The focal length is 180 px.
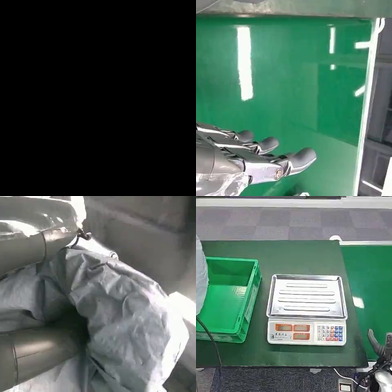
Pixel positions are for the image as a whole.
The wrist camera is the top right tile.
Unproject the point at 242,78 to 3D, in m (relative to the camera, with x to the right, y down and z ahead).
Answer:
(-0.073, -0.028, 0.242)

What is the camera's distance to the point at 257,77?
26.4 centimetres

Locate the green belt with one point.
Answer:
(281, 73)

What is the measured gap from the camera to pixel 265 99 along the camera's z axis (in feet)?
0.946

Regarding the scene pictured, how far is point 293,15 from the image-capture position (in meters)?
0.252

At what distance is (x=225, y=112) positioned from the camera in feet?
0.761

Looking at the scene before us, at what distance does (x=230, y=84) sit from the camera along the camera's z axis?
23.1 cm

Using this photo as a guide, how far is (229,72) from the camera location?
0.737 feet

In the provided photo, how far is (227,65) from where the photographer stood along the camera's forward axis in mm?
219

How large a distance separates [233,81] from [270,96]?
0.264 ft

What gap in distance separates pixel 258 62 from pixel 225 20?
74 millimetres

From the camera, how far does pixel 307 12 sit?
0.271 meters

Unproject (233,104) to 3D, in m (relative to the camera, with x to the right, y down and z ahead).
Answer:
(-0.085, 0.009, 0.241)
